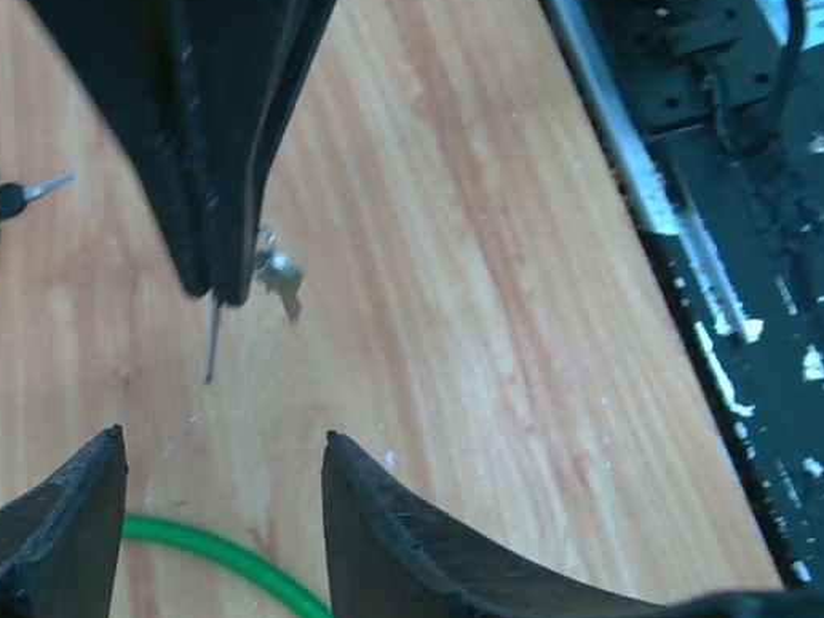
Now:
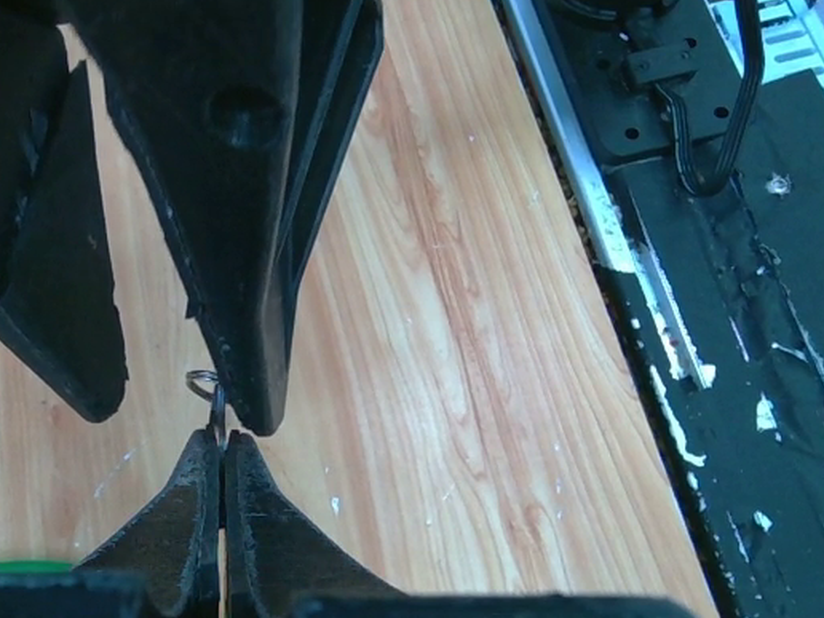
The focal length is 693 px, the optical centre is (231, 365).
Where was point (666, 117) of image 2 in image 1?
[706, 85]
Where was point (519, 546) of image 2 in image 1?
[569, 495]
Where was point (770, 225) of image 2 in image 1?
[815, 183]
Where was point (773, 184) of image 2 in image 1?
[817, 144]
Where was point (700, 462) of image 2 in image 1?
[748, 412]
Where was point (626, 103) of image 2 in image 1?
[666, 74]
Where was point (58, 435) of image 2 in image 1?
[129, 400]
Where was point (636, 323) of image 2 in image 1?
[680, 282]
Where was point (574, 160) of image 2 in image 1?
[616, 132]
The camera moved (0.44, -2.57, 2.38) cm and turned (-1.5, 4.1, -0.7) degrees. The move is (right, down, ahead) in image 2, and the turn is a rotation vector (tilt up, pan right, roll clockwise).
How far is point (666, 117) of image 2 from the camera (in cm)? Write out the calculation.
Match in image 1: (706, 85)
Lens distortion: small
Corrected for the turn = (706, 85) rotated by (1.5, -4.1, 0.7) degrees = (644, 82)
Disparity in y = 82 - 117 = -35 px
Pixels from centre = 82 - 365 = -283 px
Depth = (focal length * move down - pixels from centre * move ahead) / disparity = (693 * (-2.57) - (-283) * 2.38) / (-35) = (-1781.01 - (-673.54)) / (-35) = -1107.47 / (-35) = 31.6 cm
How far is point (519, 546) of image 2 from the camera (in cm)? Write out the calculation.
Match in image 1: (569, 495)
Lens distortion: small
Corrected for the turn = (569, 495) rotated by (1.5, -4.1, 0.7) degrees = (507, 476)
Disparity in y = 476 - 546 = -70 px
Pixels from centre = 476 - 365 = 111 px
Depth = (focal length * move down - pixels from centre * move ahead) / disparity = (693 * (-2.57) - 111 * 2.38) / (-70) = (-1781.01 - 264.18) / (-70) = -2045.19 / (-70) = 29.2 cm
